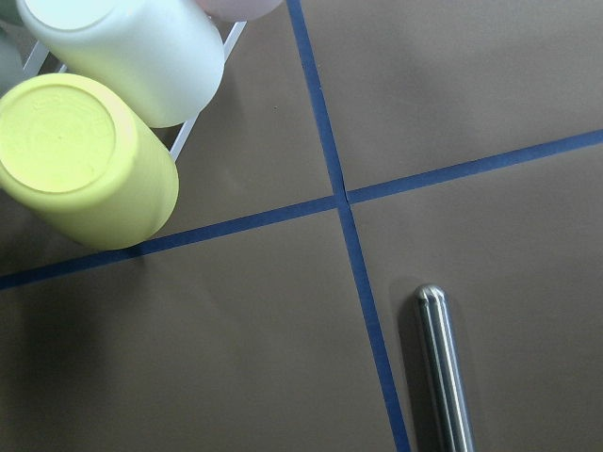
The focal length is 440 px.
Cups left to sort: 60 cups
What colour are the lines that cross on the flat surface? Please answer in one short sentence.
The crossing lines are blue.

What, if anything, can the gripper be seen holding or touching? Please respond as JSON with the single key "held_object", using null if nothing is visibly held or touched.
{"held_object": null}

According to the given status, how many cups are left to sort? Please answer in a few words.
60 cups

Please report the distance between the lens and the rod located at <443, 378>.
30.1 centimetres

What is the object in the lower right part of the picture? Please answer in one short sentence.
It is a shiny metal rod with a rounded end.

